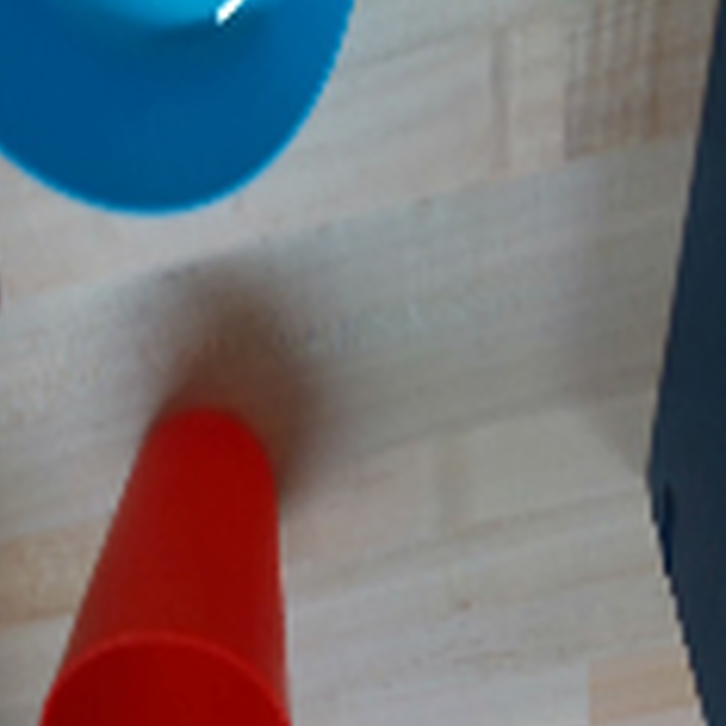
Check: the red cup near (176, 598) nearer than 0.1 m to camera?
No.
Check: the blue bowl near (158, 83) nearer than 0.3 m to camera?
Yes.
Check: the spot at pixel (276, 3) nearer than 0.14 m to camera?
No.
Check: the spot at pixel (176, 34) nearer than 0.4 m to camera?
Yes.
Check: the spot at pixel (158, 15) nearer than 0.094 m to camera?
No.
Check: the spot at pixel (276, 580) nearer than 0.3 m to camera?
Yes.
